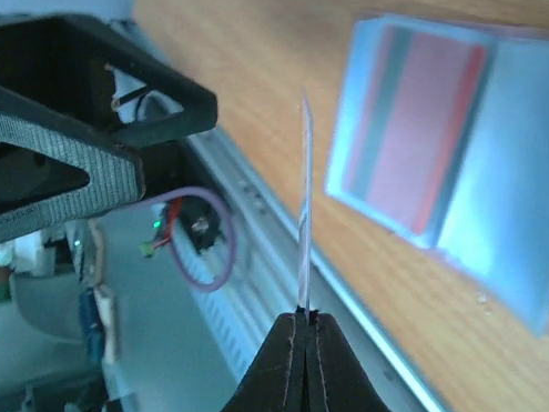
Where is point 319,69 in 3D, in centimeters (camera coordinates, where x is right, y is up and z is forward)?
(2.7, 8.2, 25.6)

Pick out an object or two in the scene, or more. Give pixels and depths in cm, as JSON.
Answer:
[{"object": "card holder", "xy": [484, 154], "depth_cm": 16.3}]

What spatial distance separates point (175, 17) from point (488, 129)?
0.363 meters

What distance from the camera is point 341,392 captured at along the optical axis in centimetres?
6.2

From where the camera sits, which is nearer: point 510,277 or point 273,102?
point 510,277

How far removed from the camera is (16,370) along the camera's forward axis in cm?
273.8

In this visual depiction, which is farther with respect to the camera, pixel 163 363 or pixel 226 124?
pixel 163 363

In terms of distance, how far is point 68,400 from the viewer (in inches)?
110.67

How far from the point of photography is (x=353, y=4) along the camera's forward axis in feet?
0.745

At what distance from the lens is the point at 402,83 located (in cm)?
19.1

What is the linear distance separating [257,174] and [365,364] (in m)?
0.158

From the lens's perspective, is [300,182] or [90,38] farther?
[300,182]

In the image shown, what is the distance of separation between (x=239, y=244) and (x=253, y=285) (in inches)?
1.39

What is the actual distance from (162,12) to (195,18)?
9.0 centimetres

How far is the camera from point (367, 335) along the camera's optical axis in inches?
9.67

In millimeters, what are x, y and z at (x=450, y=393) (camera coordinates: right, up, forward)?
(82, -87, 201)

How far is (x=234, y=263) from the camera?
36.3 cm

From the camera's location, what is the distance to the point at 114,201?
135 mm
